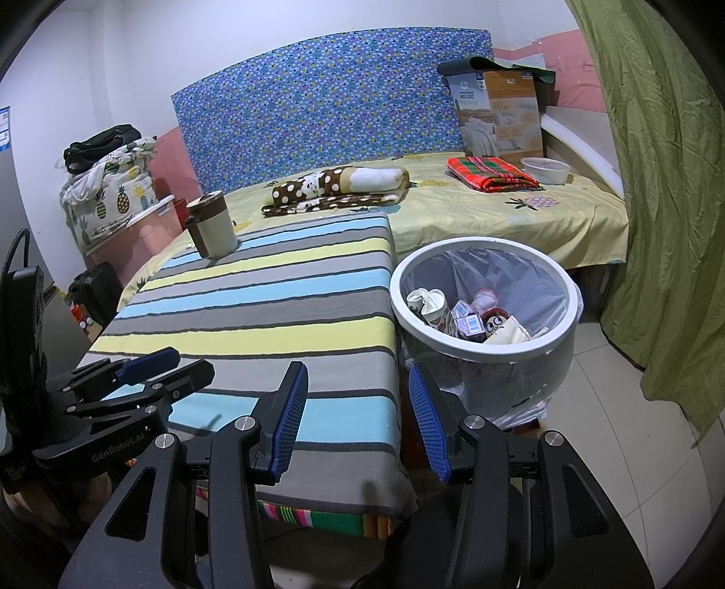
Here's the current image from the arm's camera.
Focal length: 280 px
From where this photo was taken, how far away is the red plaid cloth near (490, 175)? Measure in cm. 79.1
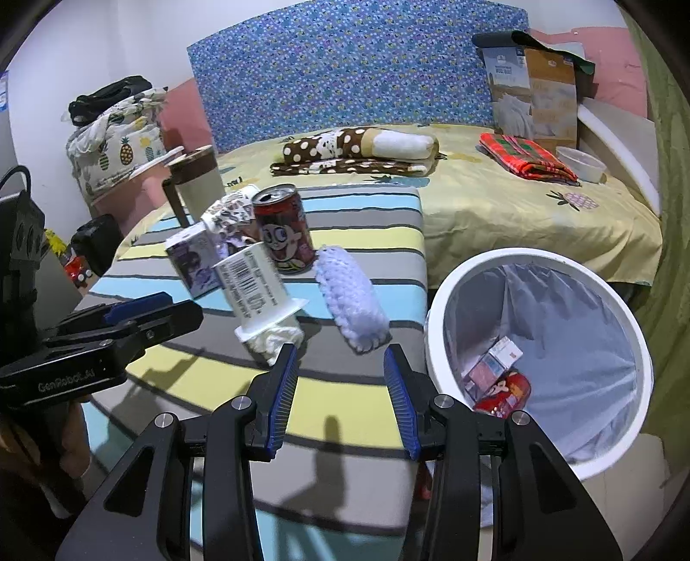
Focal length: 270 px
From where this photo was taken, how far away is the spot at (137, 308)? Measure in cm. 16.0
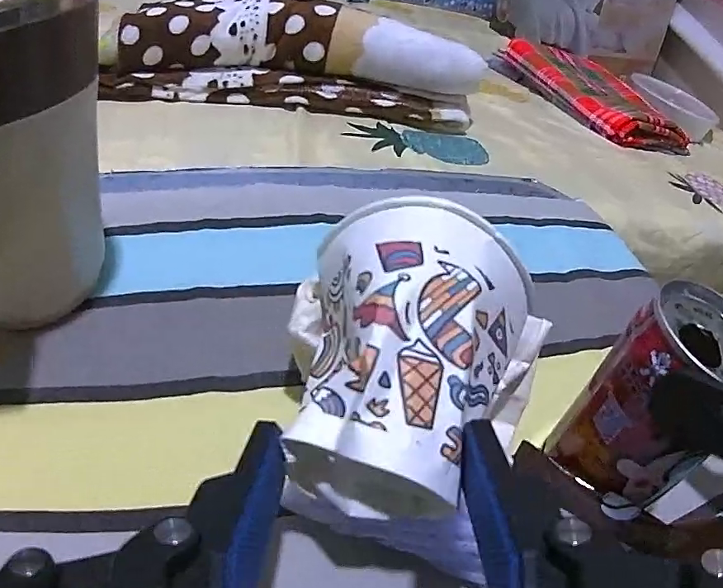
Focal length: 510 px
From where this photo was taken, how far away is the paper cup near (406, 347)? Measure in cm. 11.2
